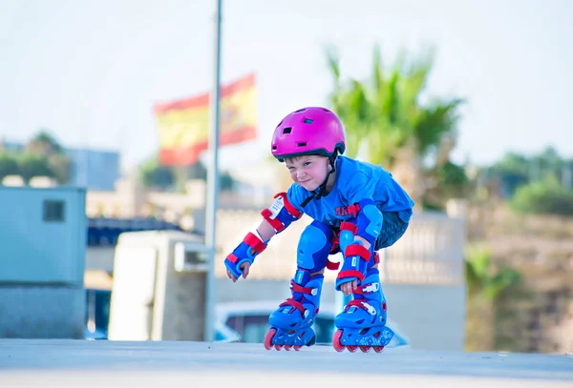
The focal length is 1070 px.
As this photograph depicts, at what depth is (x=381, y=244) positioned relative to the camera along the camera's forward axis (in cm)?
604

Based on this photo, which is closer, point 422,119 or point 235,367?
point 235,367

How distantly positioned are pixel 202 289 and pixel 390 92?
16780 millimetres

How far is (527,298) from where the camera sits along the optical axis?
41.7 meters

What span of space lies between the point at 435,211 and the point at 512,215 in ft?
115

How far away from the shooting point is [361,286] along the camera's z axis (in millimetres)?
5508

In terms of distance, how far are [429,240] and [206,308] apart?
12121 mm

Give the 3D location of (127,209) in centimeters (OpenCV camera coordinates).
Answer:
(-731, 70, 4934)

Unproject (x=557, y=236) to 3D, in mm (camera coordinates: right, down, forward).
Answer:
(15760, 2502, 62469)

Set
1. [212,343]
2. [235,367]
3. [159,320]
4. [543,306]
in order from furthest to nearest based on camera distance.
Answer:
[543,306], [159,320], [212,343], [235,367]

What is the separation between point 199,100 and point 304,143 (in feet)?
68.1

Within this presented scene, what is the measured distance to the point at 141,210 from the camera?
166ft

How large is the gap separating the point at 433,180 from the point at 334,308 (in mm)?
14381

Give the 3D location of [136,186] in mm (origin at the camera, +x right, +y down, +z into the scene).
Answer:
(-7284, -370, 51969)

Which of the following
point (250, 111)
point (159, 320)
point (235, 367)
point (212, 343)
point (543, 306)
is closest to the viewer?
point (235, 367)

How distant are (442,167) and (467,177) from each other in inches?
35.5

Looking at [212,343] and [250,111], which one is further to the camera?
[250,111]

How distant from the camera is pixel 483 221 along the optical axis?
2291 inches

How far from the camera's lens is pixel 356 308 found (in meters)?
5.45

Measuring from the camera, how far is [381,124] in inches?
1046

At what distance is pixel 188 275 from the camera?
34.9 feet

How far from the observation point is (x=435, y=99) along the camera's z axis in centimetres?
2722

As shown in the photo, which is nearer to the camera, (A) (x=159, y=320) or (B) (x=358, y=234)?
(B) (x=358, y=234)
